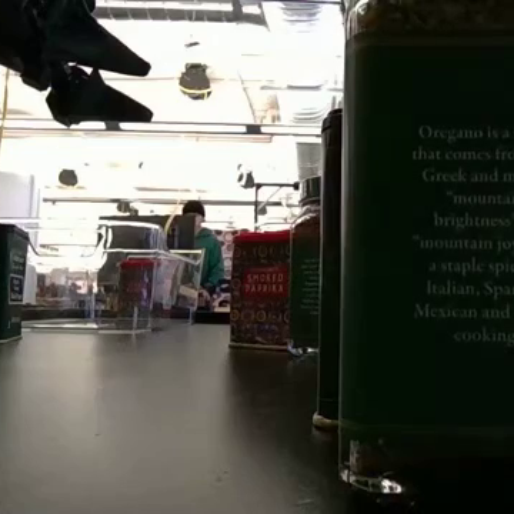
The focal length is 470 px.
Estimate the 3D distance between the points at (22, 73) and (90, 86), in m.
0.06
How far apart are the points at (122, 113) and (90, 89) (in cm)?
3.9
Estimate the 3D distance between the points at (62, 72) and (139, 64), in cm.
10.1
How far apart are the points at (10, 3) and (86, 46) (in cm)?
5.6
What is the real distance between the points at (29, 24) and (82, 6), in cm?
5.2
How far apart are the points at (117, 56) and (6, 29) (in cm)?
9.1
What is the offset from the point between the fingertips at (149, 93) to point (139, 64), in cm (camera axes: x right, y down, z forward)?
0.7, -0.9, -4.2
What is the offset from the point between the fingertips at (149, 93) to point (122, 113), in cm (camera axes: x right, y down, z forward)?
-3.7, 1.0, 2.7
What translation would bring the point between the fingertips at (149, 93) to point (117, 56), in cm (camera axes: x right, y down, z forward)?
-0.7, -1.2, -5.2
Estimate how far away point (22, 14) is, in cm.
32.1
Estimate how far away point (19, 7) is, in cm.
31.9
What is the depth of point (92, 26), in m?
0.37
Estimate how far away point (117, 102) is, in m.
0.46
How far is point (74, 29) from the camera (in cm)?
36.8
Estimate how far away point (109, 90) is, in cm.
46.0
